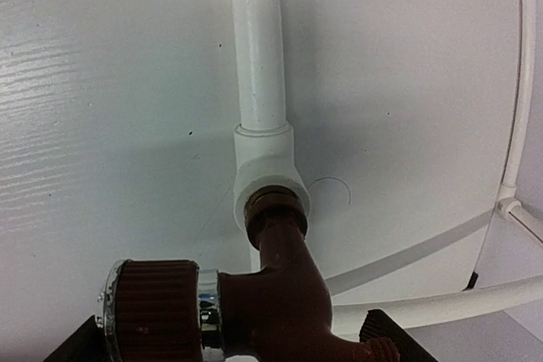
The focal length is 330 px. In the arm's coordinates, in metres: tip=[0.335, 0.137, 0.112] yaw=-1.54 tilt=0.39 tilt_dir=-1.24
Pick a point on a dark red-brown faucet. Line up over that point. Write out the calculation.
Dark red-brown faucet: pixel (174, 318)
Spot straight below the gripper: (243, 331)
Offset right in the image: about -0.022 m
Offset up in the image: about 0.016 m
Image right, in the arm's axes = (cos(yaw), sin(yaw)) = (cos(-1.54), sin(-1.54)) = (0.031, -1.000)
Image up, in the arm's axes = (-sin(yaw), cos(yaw)) = (1.000, 0.031)
Move = offset right * image right + offset up * image up = -0.022 * (0.031, -1.000) + 0.016 * (1.000, 0.031) = (0.015, 0.022) m
Goal = tip + move = (0.335, 0.137) + (0.015, 0.022) = (0.350, 0.159) m
Length of the move = sqrt(0.015^2 + 0.022^2) = 0.027 m
Lined up before moving (within 0.02 m)? 0.027 >= 0.02, so no
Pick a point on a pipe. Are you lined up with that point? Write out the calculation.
Pipe: pixel (421, 312)
Spot straight below the gripper: (243, 331)
Offset right in the image: about 0.167 m
Offset up in the image: about -0.101 m, after correcting for the viewing angle (in raw pixels, the point is above the landing spot)
Image right, in the arm's axes = (cos(yaw), sin(yaw)) = (cos(-1.54), sin(-1.54)) = (0.031, -1.000)
Image up, in the arm's axes = (-sin(yaw), cos(yaw)) = (1.000, 0.031)
Move = offset right * image right + offset up * image up = 0.167 * (0.031, -1.000) + (-0.101) * (1.000, 0.031) = (-0.096, -0.170) m
Goal = tip + move = (0.335, 0.137) + (-0.096, -0.170) = (0.239, -0.033) m
Length of the move = sqrt((-0.096)^2 + (-0.170)^2) = 0.195 m
Lined up (within 0.02 m)? 0.195 >= 0.02, so no
